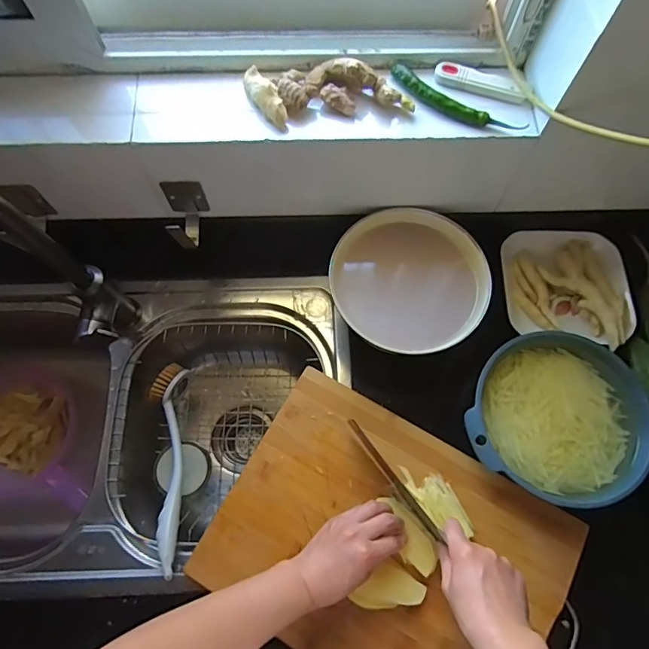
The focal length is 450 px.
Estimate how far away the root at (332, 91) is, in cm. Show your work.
Opposite edges: (252, 104), (400, 91)
Actual span parallel to the image plane ≈ 16.0 cm
Apparent span = √((400 − 252)² + (104 − 91)²) = 149 px
Distance from the camera = focal length × actual span / apparent span = 450 × 16.0 / 149 = 48.3 cm
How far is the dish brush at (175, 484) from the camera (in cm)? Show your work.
Opposite edges: (177, 371), (164, 577)
Actual span parallel to the image plane ≈ 28.3 cm
Apparent span = √((177 − 164)² + (577 − 371)²) = 206 px
Distance from the camera = focal length × actual span / apparent span = 450 × 28.3 / 206 = 61.8 cm
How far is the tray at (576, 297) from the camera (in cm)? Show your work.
Opposite edges: (504, 288), (629, 289)
Actual span parallel to the image plane ≈ 18.0 cm
Apparent span = √((629 − 504)² + (289 − 288)²) = 125 px
Distance from the camera = focal length × actual span / apparent span = 450 × 18.0 / 125 = 64.8 cm
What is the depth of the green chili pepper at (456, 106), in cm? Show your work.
Opposite edges: (390, 67), (520, 130)
Actual span parallel to the image plane ≈ 15.6 cm
Apparent span = √((520 − 390)² + (130 − 67)²) = 144 px
Distance from the camera = focal length × actual span / apparent span = 450 × 15.6 / 144 = 48.8 cm
